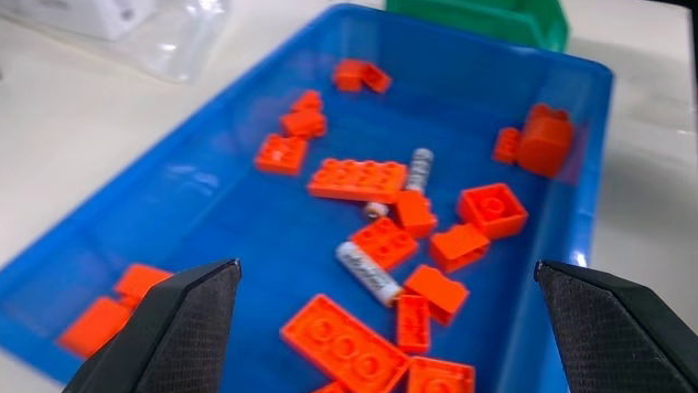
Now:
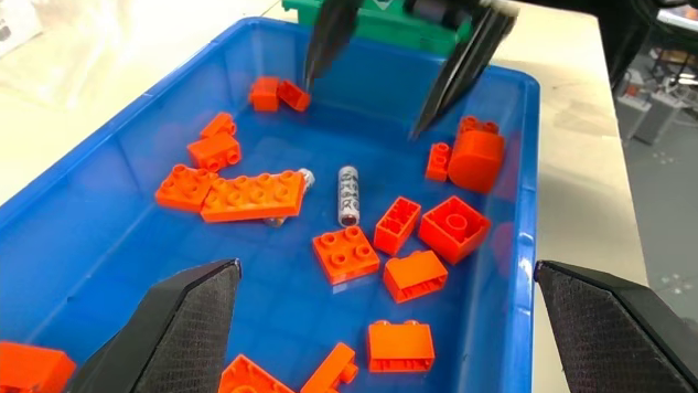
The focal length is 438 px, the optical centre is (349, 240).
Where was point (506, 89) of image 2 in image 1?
[580, 79]
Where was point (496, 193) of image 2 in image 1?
[561, 176]
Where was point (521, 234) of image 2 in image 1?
[580, 209]
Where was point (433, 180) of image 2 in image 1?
[501, 162]
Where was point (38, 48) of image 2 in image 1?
[155, 27]
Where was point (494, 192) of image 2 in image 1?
[559, 175]
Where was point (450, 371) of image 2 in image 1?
[503, 328]
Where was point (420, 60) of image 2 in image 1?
[494, 48]
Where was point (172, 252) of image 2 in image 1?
[265, 208]
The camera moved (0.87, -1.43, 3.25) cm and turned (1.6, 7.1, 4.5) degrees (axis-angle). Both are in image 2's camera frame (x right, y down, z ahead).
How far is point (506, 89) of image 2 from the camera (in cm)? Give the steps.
In image 1: (580, 79)
Lens distortion: small
Corrected for the turn = (580, 79) rotated by (-1.6, -7.1, -4.5) degrees = (501, 86)
Disparity in x = 501 - 506 = -5 px, too small to triangulate
Depth ≈ 31.8 cm
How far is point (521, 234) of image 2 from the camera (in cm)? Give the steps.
In image 1: (580, 209)
Lens distortion: small
Corrected for the turn = (580, 209) rotated by (-1.6, -7.1, -4.5) degrees = (512, 208)
Disparity in y = 208 - 234 = -26 px
Pixels from centre = 208 - 240 = -32 px
Depth = (focal length * move down - pixels from centre * move ahead) / disparity = (438 * (-1.43) - (-32) * 3.25) / (-26) = (-626.34 - (-104)) / (-26) = -522.34 / (-26) = 20.1 cm
